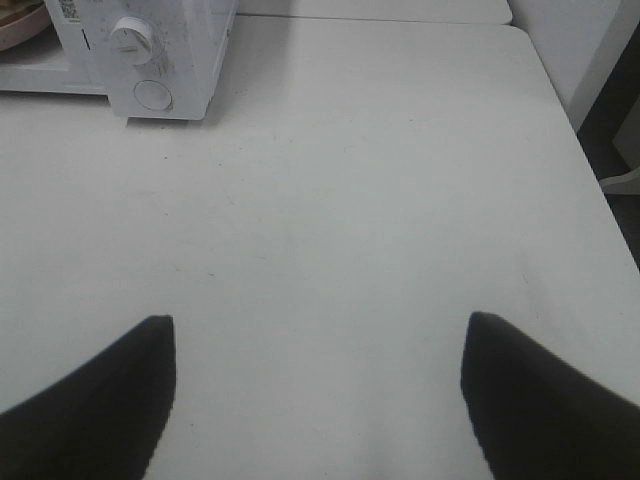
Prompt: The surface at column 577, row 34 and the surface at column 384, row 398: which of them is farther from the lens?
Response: surface at column 577, row 34

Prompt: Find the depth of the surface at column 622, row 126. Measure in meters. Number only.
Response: 1.526

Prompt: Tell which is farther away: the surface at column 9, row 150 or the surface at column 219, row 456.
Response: surface at column 9, row 150

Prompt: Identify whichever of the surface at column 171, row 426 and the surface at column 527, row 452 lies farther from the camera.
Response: surface at column 171, row 426

